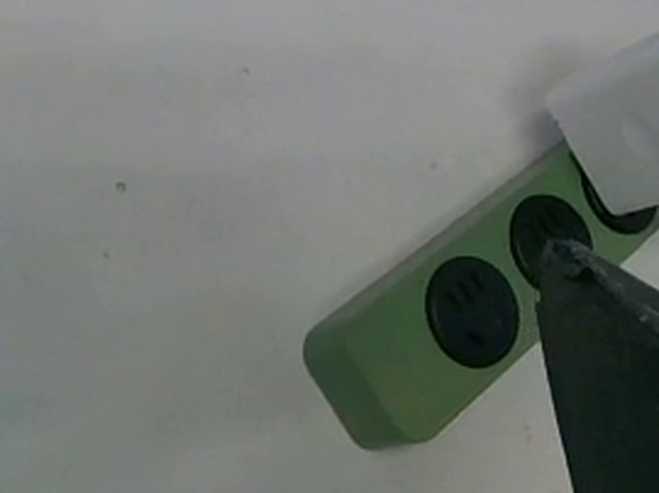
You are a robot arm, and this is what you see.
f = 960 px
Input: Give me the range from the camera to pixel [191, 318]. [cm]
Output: Estimated at 30.6 centimeters.
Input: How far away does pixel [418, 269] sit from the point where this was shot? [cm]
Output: Its depth is about 31.7 centimeters.
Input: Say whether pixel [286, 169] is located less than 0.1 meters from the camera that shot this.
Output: No.
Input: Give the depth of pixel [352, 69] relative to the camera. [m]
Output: 0.357 meters or so.
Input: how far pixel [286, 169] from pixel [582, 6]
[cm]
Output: Estimated: 17.8 centimeters.
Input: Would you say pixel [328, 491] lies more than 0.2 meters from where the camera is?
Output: Yes.
